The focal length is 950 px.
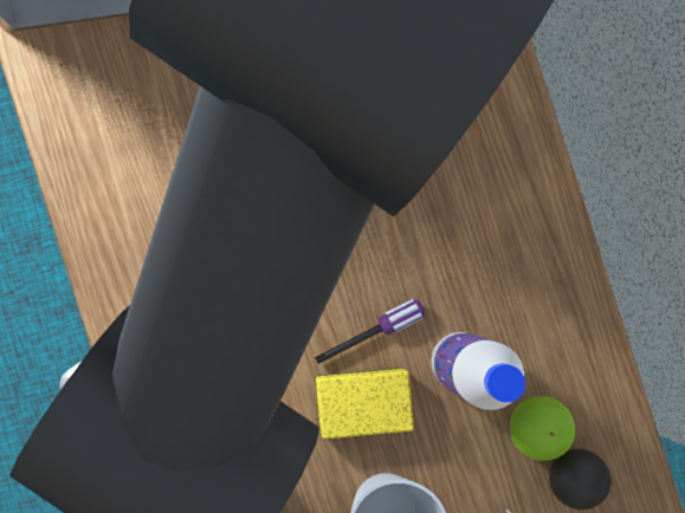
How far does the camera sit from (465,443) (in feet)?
3.059

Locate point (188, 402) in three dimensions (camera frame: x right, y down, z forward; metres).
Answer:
(-0.060, 0.057, 0.368)

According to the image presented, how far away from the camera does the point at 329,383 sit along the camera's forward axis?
2.925 ft

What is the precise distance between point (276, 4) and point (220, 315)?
12.2cm

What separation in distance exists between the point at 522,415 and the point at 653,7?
514mm

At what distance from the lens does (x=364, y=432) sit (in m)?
0.894

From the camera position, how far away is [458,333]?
91.5cm

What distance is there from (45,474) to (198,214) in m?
0.147

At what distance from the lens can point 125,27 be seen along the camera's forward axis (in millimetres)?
910

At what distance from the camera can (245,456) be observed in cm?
39.9

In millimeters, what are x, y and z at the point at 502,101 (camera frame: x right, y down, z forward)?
(156, -153, 939)

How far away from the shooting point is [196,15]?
277 mm

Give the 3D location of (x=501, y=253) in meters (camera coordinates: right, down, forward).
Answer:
(0.155, -0.003, 0.937)

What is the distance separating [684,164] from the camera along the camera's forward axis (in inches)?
45.40

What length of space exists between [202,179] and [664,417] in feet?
4.298

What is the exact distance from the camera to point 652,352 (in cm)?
144.5

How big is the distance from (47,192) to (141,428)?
0.574 meters
